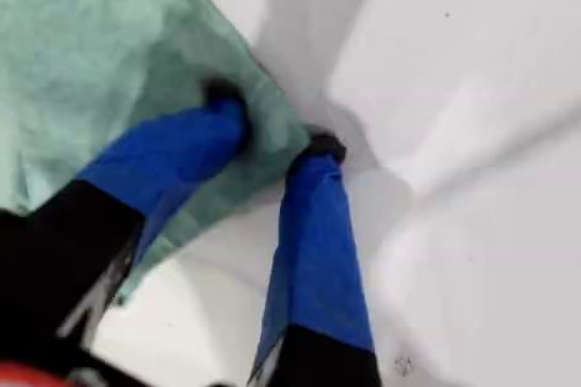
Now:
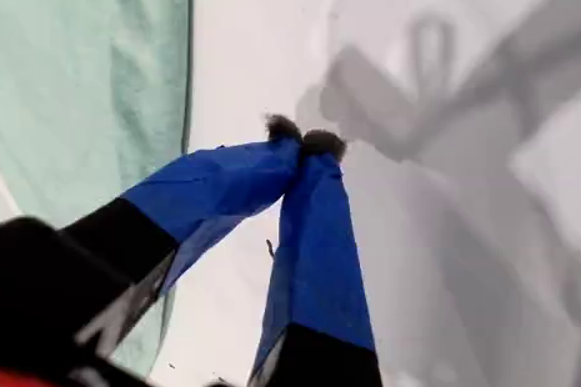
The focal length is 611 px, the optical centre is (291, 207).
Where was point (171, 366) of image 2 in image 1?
out of view
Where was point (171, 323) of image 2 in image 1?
out of view
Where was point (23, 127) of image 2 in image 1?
out of view
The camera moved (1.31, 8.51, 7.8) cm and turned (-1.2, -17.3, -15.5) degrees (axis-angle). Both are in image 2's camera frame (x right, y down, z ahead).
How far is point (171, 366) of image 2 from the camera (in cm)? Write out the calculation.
In image 1: out of view, so can't triangulate
Depth ~ 30.0 cm
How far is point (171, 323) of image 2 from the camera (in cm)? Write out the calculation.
In image 1: out of view, so can't triangulate
Depth ~ 29.0 cm
